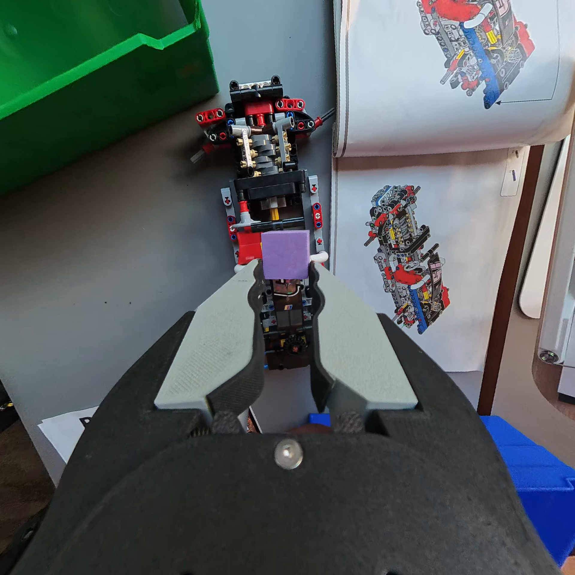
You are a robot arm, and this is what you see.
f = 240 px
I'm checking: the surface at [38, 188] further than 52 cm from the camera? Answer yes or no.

no

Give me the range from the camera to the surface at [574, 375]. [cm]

Somewhere near 21.6 cm.

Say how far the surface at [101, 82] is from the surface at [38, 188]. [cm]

That's roughly 16.0 cm.

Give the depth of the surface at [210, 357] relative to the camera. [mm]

Approximately 76 mm.

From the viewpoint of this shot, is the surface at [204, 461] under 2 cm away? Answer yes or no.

no

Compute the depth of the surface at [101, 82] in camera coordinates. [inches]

Its depth is about 5.1 in.

